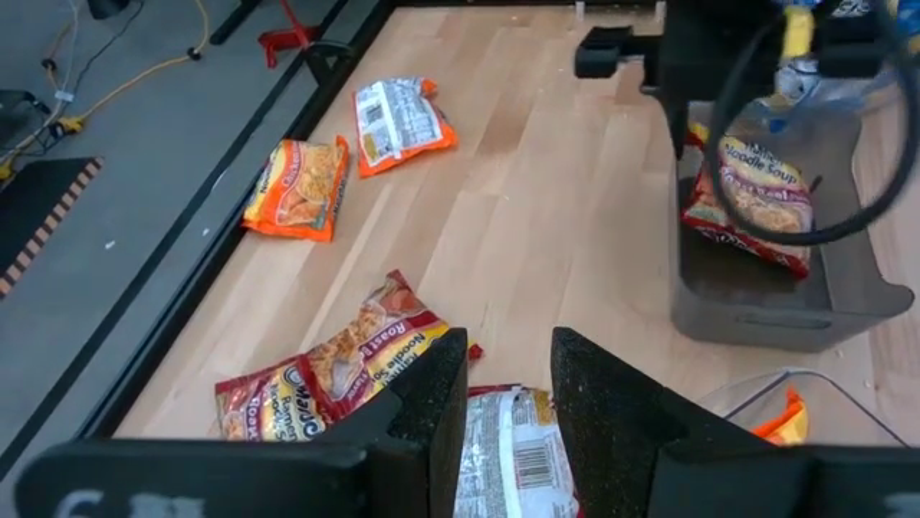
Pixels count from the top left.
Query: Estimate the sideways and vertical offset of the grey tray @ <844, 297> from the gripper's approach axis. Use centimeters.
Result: 29.9 centimeters to the right and 9.8 centimeters down
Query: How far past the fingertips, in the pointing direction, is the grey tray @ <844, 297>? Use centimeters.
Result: 24.8 centimeters
